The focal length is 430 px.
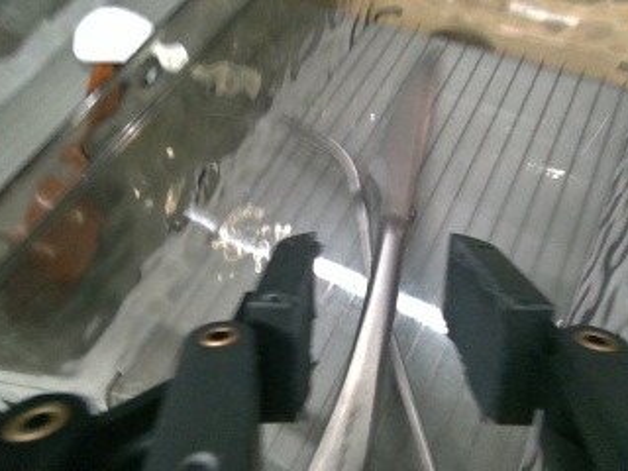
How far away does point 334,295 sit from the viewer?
0.177 metres

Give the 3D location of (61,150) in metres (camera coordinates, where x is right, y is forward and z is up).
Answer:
(-0.078, 0.137, 0.027)

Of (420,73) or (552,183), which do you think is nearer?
(552,183)

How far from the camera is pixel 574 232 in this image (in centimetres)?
17.3

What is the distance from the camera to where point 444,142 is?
203mm

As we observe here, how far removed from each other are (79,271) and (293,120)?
0.396 feet

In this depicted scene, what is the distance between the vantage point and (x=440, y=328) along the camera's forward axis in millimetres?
164

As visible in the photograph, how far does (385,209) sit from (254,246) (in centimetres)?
6.1

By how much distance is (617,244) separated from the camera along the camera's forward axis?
0.146 m

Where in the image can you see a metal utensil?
(385, 265)

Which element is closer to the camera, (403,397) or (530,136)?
(403,397)

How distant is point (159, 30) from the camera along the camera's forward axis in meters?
0.153

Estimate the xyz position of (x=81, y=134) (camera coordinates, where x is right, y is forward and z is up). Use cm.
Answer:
(-7.4, 14.1, 3.2)

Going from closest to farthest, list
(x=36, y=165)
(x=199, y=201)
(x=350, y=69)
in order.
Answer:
1. (x=36, y=165)
2. (x=199, y=201)
3. (x=350, y=69)

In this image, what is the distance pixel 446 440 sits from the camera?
0.147 metres

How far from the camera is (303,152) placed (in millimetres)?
212

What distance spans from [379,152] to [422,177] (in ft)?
0.082

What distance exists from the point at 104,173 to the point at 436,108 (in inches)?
6.05
